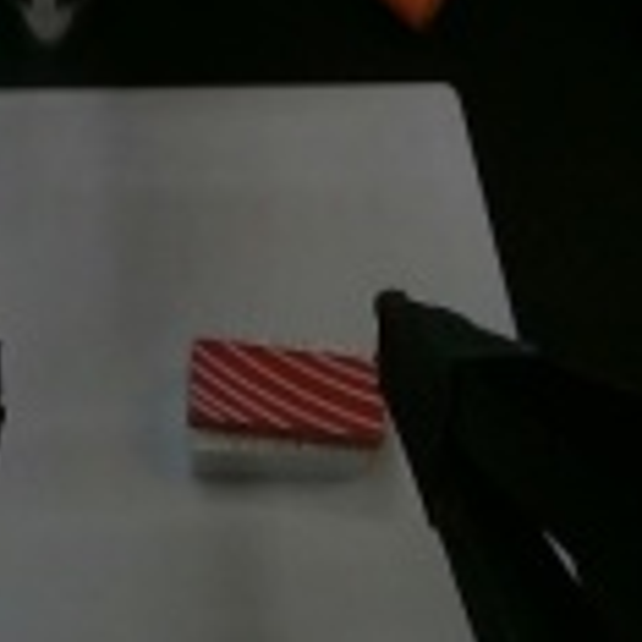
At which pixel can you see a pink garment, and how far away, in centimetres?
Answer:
no pink garment in this image
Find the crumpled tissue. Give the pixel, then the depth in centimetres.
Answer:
no crumpled tissue in view
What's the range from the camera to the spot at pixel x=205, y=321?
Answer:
38.6 cm
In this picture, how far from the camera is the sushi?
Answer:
34.2 cm
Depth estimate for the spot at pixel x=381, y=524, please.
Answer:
37.3 cm
